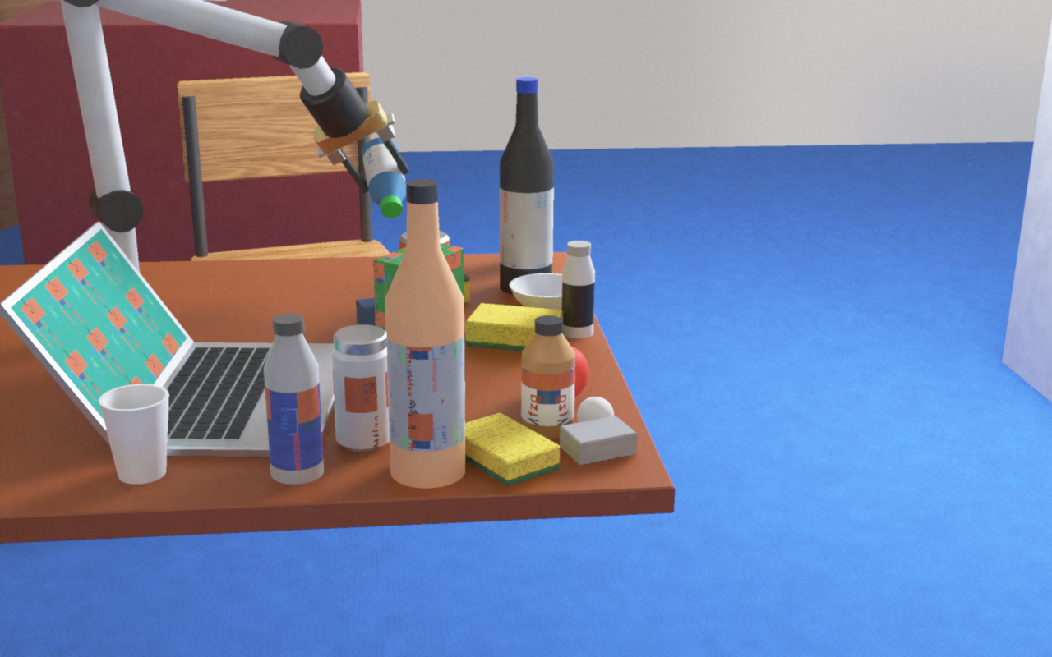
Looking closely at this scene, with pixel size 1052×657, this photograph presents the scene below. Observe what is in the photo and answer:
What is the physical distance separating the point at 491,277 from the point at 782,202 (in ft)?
11.445

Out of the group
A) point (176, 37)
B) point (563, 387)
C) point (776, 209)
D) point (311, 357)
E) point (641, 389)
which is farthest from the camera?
point (776, 209)

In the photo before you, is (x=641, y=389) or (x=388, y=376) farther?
(x=641, y=389)

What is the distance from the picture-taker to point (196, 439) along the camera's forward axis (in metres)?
1.355

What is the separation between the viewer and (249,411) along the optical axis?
4.667 ft

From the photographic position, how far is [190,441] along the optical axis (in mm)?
1351

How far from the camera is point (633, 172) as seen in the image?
5.663 meters

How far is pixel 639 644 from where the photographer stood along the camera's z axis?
7.524ft

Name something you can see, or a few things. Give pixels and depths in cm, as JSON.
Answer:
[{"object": "bottle", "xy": [547, 379], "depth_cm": 136.7}, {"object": "block", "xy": [598, 440], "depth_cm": 133.0}]

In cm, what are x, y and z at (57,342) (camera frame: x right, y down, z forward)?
(-48.6, 1.5, 133.7)

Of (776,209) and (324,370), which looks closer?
(324,370)

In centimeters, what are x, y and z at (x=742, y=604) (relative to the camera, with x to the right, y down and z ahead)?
(40.5, 51.8, 241.6)

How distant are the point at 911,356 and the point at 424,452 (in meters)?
2.632

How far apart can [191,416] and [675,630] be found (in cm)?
121.1

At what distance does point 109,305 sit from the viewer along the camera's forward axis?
148.0 centimetres

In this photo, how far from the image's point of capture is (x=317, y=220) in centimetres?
328.4

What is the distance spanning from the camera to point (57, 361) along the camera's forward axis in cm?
131.9

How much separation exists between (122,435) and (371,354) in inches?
10.07
